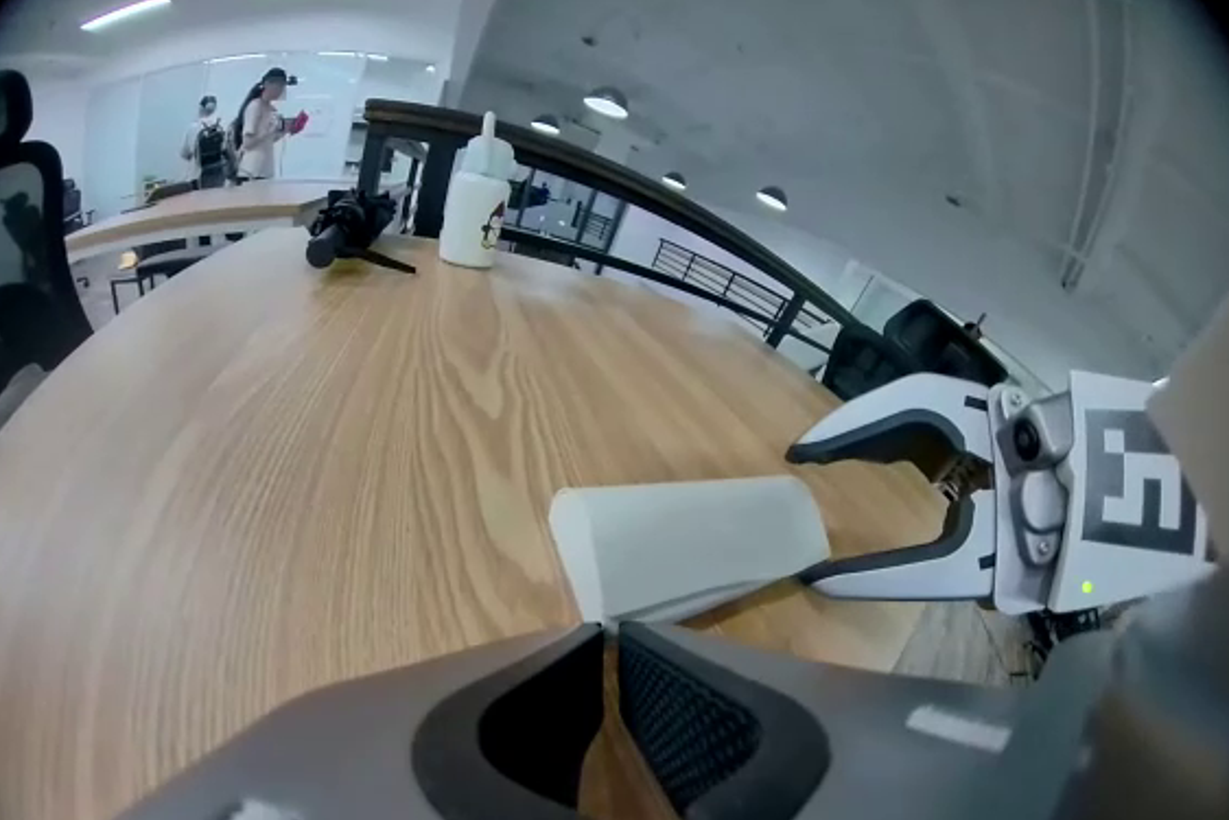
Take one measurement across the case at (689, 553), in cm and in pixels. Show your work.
Physical size ≈ 6.0 cm
Edge pixels: (685, 481), (693, 614)
Size in the image = √((693 - 685)² + (614 - 481)²) = 133 px
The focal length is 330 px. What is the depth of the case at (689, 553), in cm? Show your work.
Depth = focal length × physical size / size in the image = 330 × 6.0 / 133 = 14.9 cm
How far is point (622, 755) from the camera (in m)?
0.087
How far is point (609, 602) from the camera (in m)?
0.118
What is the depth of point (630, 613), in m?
0.120
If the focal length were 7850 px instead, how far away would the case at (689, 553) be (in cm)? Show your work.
Depth = focal length × physical size / size in the image = 7850 × 6.0 / 133 = 354.1 cm
